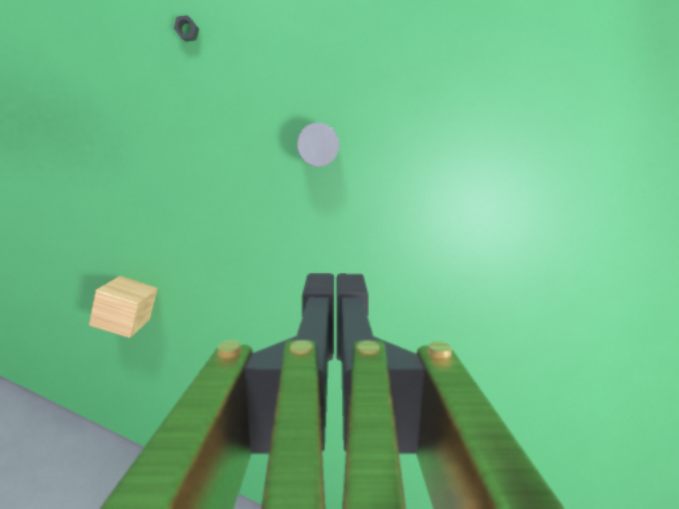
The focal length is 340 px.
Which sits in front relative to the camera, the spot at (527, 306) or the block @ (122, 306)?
block @ (122, 306)
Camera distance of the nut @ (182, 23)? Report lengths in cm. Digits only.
34.1
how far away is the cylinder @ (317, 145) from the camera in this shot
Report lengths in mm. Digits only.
348
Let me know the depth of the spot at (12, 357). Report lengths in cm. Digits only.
44.6
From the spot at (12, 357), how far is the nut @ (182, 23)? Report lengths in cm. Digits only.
46.6
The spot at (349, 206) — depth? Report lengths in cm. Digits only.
40.1
